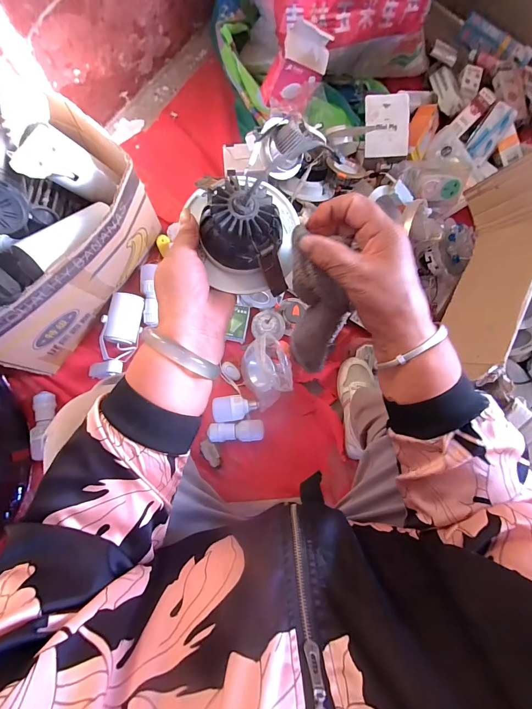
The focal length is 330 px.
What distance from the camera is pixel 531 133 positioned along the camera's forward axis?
2.962 feet

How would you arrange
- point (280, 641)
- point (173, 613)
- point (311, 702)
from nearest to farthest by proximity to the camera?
point (311, 702)
point (280, 641)
point (173, 613)

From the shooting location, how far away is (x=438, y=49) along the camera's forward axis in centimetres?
92.5

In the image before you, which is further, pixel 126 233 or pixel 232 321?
pixel 232 321

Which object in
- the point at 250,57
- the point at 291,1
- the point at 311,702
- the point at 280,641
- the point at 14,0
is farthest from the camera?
the point at 250,57

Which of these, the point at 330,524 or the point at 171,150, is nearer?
the point at 330,524

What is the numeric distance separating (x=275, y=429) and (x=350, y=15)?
0.940 meters

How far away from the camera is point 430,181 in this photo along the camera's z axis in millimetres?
751

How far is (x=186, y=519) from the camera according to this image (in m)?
0.378

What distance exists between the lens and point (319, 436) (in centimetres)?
80.3

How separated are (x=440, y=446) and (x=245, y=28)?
3.421ft

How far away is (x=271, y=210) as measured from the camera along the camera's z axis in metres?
0.277

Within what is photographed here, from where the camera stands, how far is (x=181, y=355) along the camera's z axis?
26.4 cm

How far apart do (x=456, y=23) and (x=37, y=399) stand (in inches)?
62.87

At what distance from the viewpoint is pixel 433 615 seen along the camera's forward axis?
0.192 meters

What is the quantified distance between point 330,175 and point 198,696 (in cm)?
86.7

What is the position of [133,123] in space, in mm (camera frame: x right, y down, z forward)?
(-361, -627, 885)

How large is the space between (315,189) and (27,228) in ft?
1.929

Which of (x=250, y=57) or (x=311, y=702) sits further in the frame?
(x=250, y=57)

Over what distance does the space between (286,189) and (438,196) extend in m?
0.365

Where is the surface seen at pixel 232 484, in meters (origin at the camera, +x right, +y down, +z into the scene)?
(-0.080, 0.307, 0.768)

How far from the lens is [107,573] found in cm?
22.4

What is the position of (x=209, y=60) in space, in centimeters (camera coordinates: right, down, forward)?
(-16.2, -84.7, 93.8)
